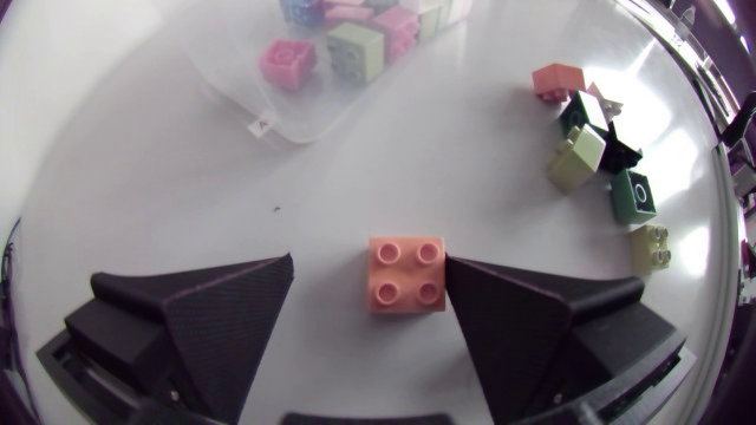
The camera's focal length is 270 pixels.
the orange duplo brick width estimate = 3.1 cm.
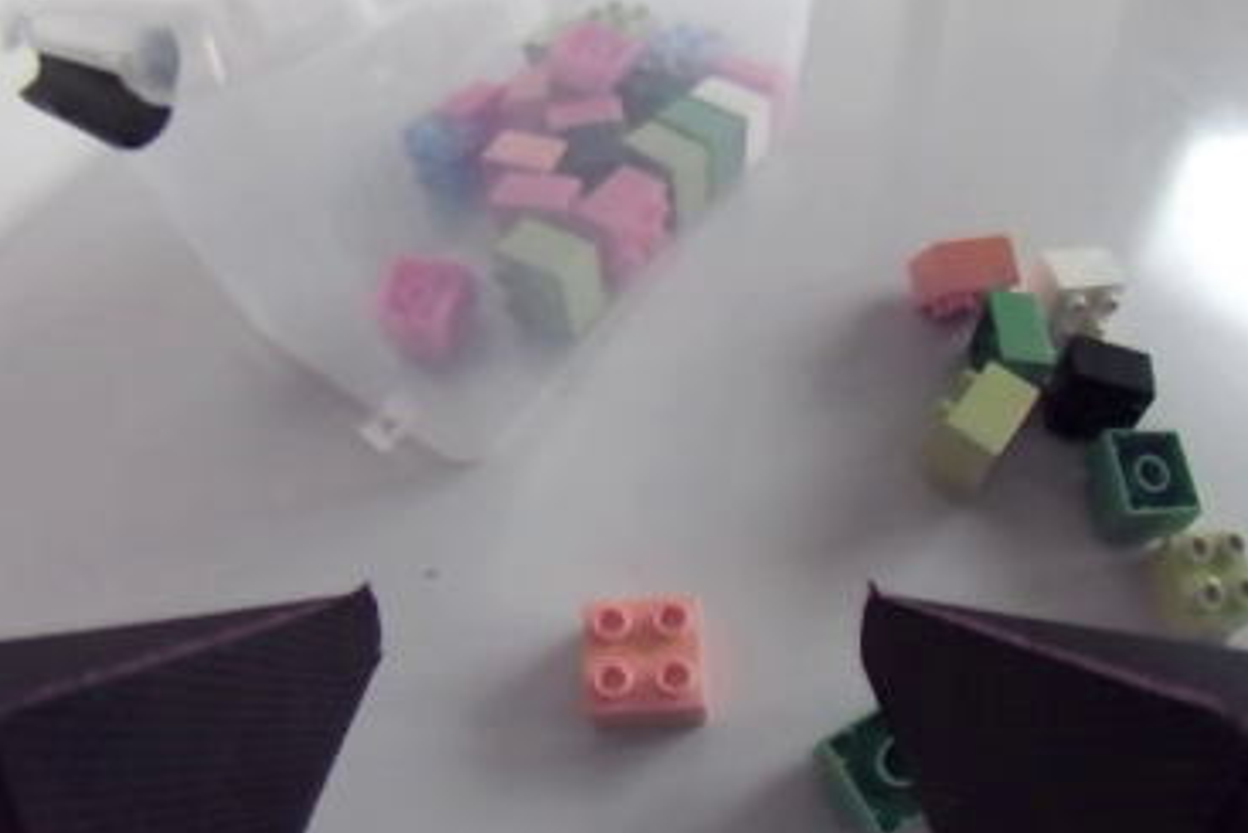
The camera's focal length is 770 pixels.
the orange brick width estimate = 3.2 cm.
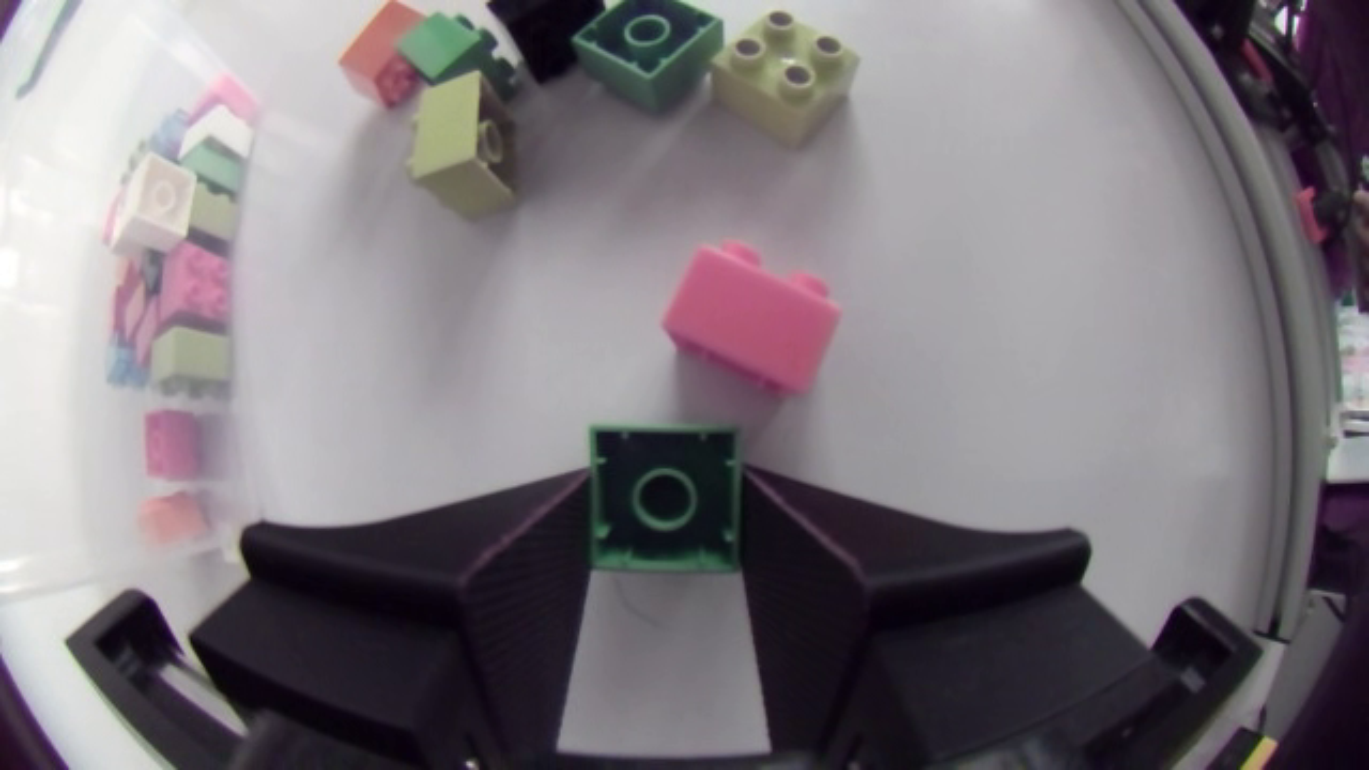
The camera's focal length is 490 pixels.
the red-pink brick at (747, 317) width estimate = 2.0 cm.
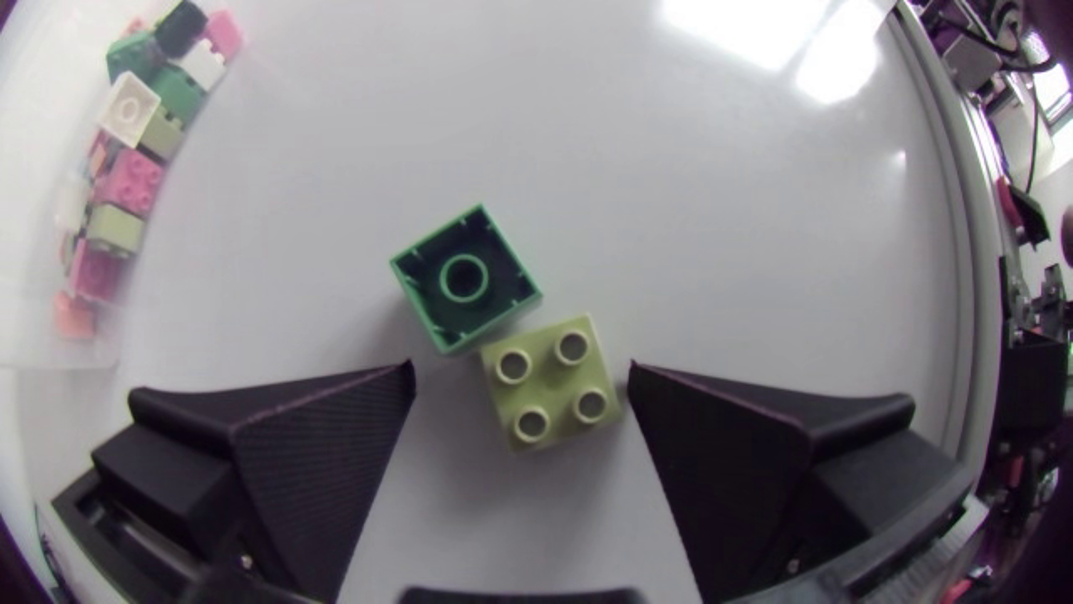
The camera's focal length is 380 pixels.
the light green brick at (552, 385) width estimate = 3.1 cm.
